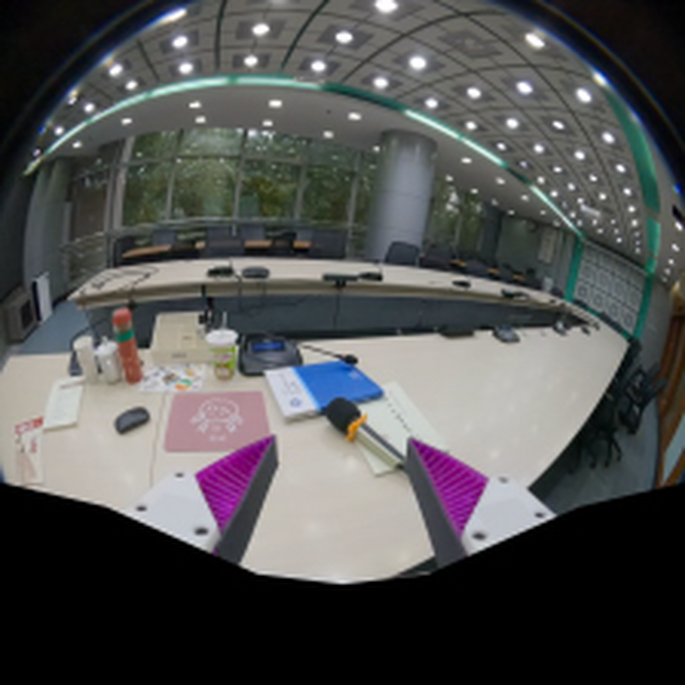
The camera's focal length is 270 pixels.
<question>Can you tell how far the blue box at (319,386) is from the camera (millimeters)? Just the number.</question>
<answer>733</answer>
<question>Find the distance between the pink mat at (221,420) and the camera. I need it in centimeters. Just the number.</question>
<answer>58.4</answer>
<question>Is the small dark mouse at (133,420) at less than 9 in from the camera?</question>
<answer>no</answer>
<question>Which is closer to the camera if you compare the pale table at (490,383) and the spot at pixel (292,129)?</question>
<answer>pale table at (490,383)</answer>
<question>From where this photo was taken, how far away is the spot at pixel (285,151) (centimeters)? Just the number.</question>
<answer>430.4</answer>
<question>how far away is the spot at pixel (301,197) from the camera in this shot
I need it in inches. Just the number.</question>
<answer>195.4</answer>
